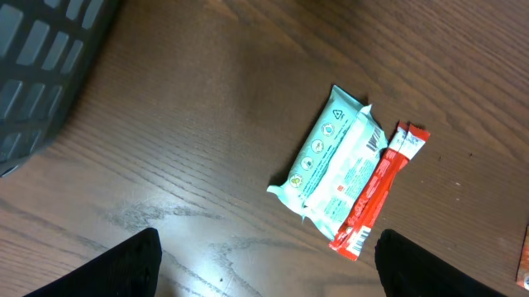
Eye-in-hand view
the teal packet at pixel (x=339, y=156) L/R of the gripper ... right
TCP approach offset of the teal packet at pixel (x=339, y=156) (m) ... 0.154
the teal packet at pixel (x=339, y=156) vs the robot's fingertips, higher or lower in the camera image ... higher
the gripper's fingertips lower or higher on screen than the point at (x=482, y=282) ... higher
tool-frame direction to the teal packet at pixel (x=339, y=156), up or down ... down
